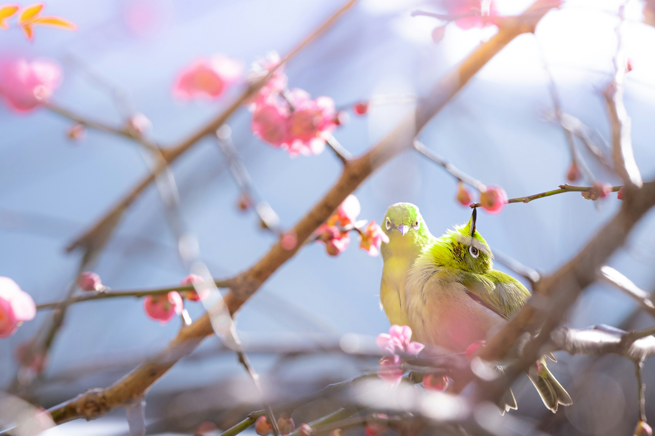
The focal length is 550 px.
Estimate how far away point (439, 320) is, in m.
0.30
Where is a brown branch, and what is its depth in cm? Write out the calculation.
Position in the image: (621, 116)
Edge pixels: (619, 6), (626, 183)
Apparent size = sqrt((626 - 619)**2 + (183 - 6)**2) = 177 px
Actual size ~ 7.6 cm
Distance = focal length * actual size / apparent size = 550 * 7.6 / 177 = 23.6 cm
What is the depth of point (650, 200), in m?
0.19
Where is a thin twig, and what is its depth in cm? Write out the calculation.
Position in the image: (552, 193)
Edge pixels: (471, 204), (621, 186)
Apparent size = sqrt((621 - 471)**2 + (204 - 186)**2) = 151 px
Actual size ~ 6.3 cm
Distance = focal length * actual size / apparent size = 550 * 6.3 / 151 = 22.9 cm
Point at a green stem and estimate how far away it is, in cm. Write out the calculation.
Position in the image: (124, 294)
Edge pixels: (36, 306), (229, 282)
Apparent size = sqrt((229 - 36)**2 + (306 - 282)**2) = 194 px
Actual size ~ 10.2 cm
Distance = focal length * actual size / apparent size = 550 * 10.2 / 194 = 28.9 cm
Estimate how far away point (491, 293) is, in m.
0.29
